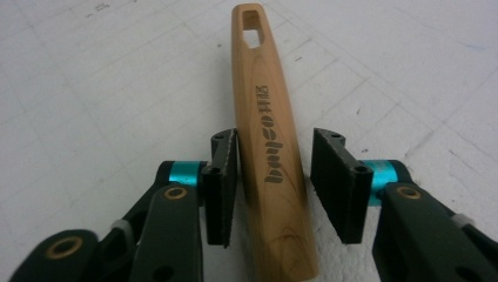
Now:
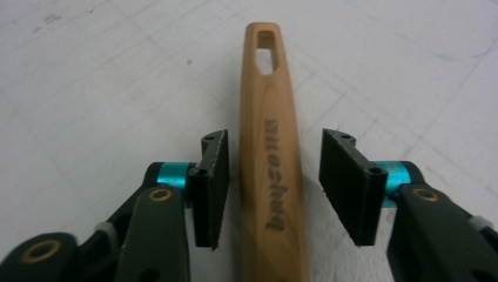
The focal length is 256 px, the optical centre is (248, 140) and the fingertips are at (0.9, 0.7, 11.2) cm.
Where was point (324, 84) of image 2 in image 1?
[347, 68]
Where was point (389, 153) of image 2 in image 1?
[410, 135]
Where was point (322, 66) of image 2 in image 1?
[346, 52]
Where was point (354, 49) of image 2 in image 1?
[378, 38]
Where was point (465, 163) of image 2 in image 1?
[493, 149]
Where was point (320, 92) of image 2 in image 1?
[342, 75]
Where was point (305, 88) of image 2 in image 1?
[328, 71]
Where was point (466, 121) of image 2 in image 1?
[496, 109]
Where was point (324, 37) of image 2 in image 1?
[349, 25]
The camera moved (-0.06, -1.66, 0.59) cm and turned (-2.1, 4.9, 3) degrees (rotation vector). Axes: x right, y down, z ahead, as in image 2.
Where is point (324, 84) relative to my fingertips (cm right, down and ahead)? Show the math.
Same point in image 1: (347, 68)
Lens distortion: small
With the camera's turn undone = (347, 68) rotated by (2.1, -4.9, -3) degrees = (320, 55)
Parallax in y = 55 − 84 = -29 px
Pixels from centre = 55 − 140 = -85 px
Depth = (focal length × move down − pixels from centre × move ahead) / parallax = (256 × (-1.66) − (-85) × 0.59) / (-29) = (-424.96 − (-50.15)) / (-29) = -374.81 / (-29) = 12.9 cm
Right of the camera = (x − centre x) × depth / focal length = (324 − 248) × 12.9 / 256 = 3.8 cm
Down from the camera = (y − centre y) × depth / focal length = (84 − 140) × 12.9 / 256 = -2.8 cm
Offset = (right, down, depth) − fingertips = (3.8, -2.8, 12.9) − (0.9, 0.7, 11.2) = (2.9, -3.5, 1.7) cm
Between the fingers? no
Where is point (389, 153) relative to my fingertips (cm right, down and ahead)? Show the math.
Same point in image 1: (410, 135)
Lens distortion: small
With the camera's turn undone = (410, 135) rotated by (2.1, -4.9, -3) degrees = (380, 119)
Parallax in y = 119 − 153 = -34 px
Pixels from centre = 119 − 140 = -21 px
Depth = (focal length × move down − pixels from centre × move ahead) / parallax = (256 × (-1.66) − (-21) × 0.59) / (-34) = (-424.96 − (-12.39)) / (-34) = -412.57 / (-34) = 12.1 cm
Right of the camera = (x − centre x) × depth / focal length = (389 − 248) × 12.1 / 256 = 6.7 cm
Down from the camera = (y − centre y) × depth / focal length = (153 − 140) × 12.1 / 256 = 0.6 cm
Offset = (right, down, depth) − fingertips = (6.7, 0.6, 12.1) − (0.9, 0.7, 11.2) = (5.8, -0.1, 0.9) cm
Between the fingers? no
